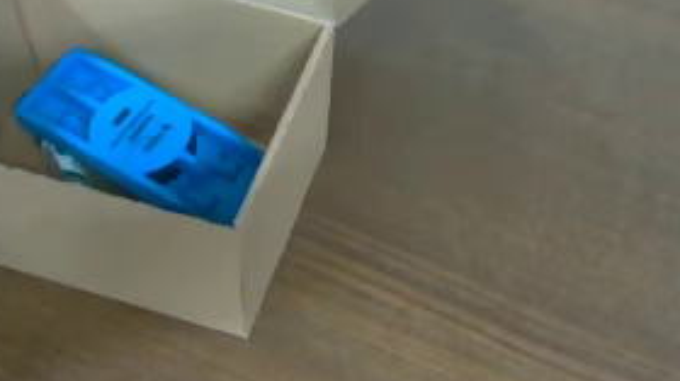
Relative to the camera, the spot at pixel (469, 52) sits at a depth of 53.6 centimeters.
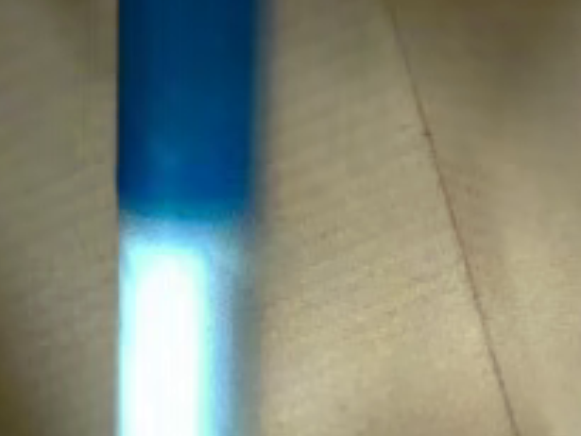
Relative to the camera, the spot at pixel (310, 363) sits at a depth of 15.7 centimeters.
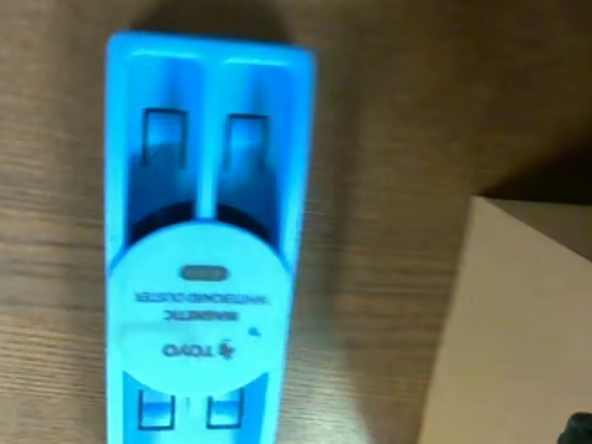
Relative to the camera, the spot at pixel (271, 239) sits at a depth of 16.2 centimeters.
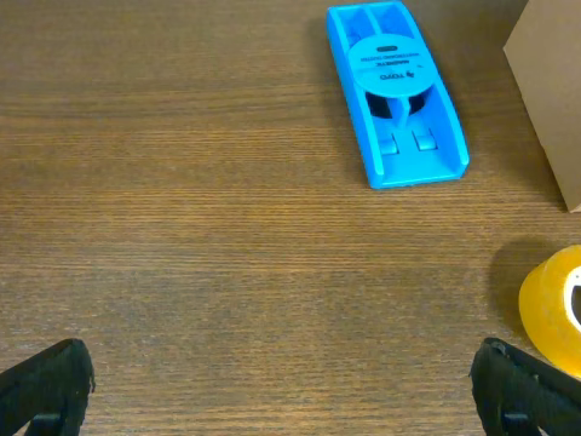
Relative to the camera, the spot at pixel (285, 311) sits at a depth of 19.1 centimeters.
